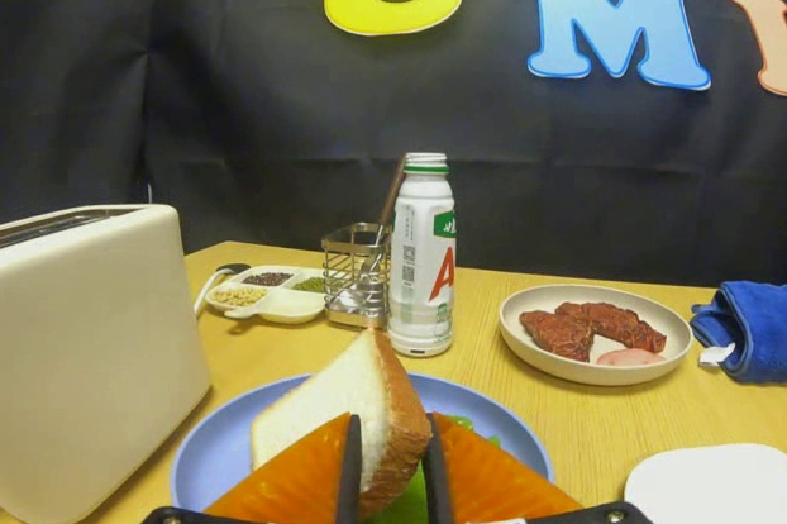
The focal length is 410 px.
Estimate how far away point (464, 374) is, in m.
0.344
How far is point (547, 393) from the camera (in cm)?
30.3
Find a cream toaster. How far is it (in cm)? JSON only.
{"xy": [49, 353], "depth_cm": 13.4}
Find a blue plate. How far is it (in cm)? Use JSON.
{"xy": [220, 461], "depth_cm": 19.7}
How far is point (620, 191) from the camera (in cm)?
59.9
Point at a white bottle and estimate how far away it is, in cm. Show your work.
Pixel: (423, 258)
Endpoints: (391, 253), (454, 255)
Apparent size = sqrt((454 - 391)^2 + (255 - 253)^2) = 63 px
True size: about 5.6 cm
Distance from the camera = focal length * true size / apparent size = 410 * 5.6 / 63 = 36.4 cm
